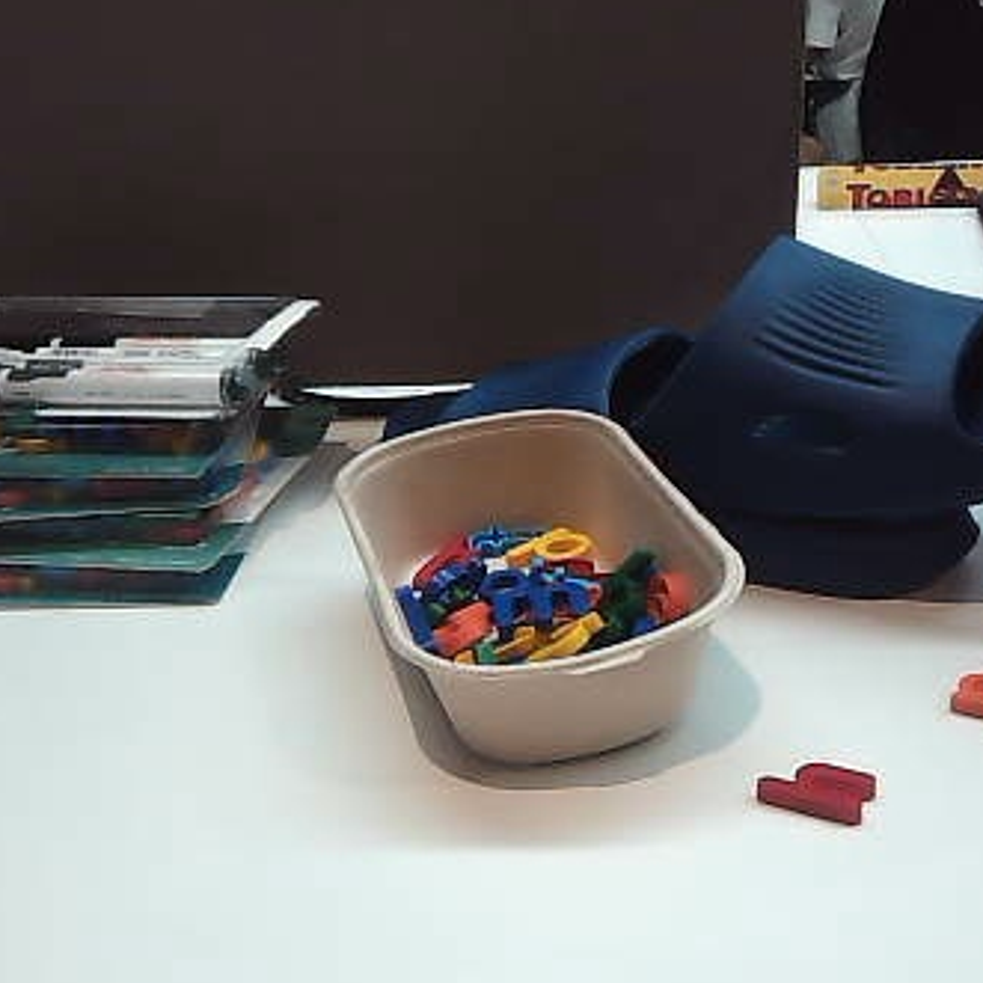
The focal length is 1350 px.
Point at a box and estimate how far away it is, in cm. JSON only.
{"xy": [541, 464], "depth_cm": 54.7}
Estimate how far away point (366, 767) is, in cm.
43.2
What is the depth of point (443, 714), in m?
0.46
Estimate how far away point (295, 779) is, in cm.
42.8
